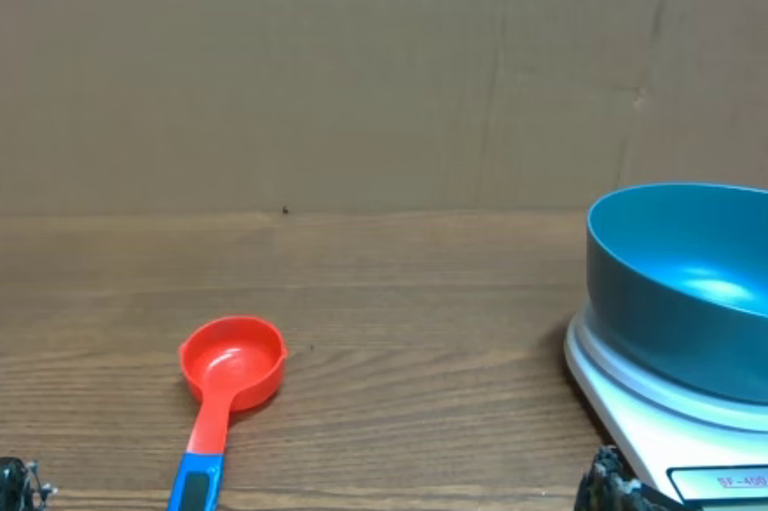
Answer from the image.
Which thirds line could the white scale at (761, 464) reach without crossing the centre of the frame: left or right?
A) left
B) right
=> B) right
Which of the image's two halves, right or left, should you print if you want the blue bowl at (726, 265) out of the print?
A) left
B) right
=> A) left
